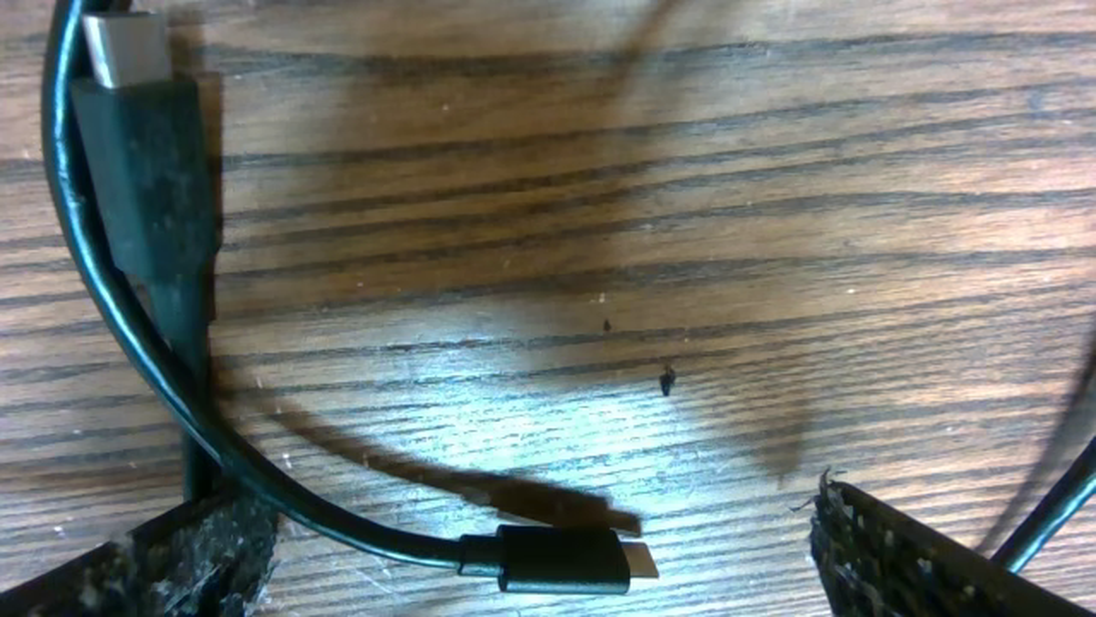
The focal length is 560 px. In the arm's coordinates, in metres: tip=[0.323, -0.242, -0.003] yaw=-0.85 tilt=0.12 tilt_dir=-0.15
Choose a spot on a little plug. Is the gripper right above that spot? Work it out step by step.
Little plug: pixel (565, 561)
Where the gripper would land: (542, 486)
Error right in the picture ≈ 0.004 m
Error up in the picture ≈ -0.011 m
Picture right, in the arm's axes = (cos(yaw), sin(yaw)) = (cos(-0.85), sin(-0.85)) = (0.660, -0.751)
Picture up, in the arm's axes = (-sin(yaw), cos(yaw)) = (0.751, 0.660)
Move = error right × picture right + error up × picture up = 0.004 × (0.660, -0.751) + (-0.011) × (0.751, 0.660) = (-0.006, -0.010) m
Goal = tip + move = (0.323, -0.242) + (-0.006, -0.010) = (0.317, -0.252) m
Distance to move = √((-0.006)² + (-0.010)²) = 0.012 m
Lined up (within 0.02 m)? 0.012 < 0.02, so yes
